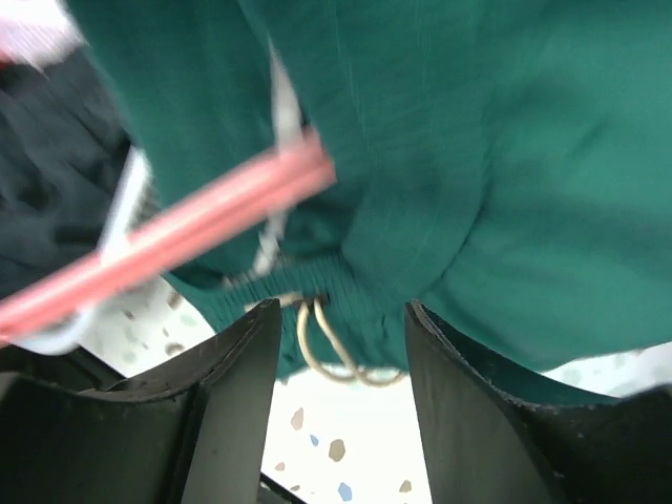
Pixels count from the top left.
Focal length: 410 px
<question>Give an estimate of the distance between the spot at (186,214) and the spot at (152,245). (in cm)</question>
<answer>approx 1.8 cm</answer>
<question>What's the depth of the spot at (87,226) in this frame? (in cm)</question>
<answer>Looks like 30.6 cm.</answer>
<question>What distance separates the spot at (63,80) from the camera? (in cm)</question>
<answer>34.8 cm.</answer>
<question>Depth to the spot at (251,318), please. (in cm)</question>
<answer>Depth: 12.0 cm.</answer>
<question>Does the spot at (406,408) lie farther from the camera than the spot at (152,245)? True or false?</question>
<answer>True</answer>
<question>Guess how far the spot at (186,214) is from the lens. (in cm)</question>
<answer>About 14.9 cm.</answer>
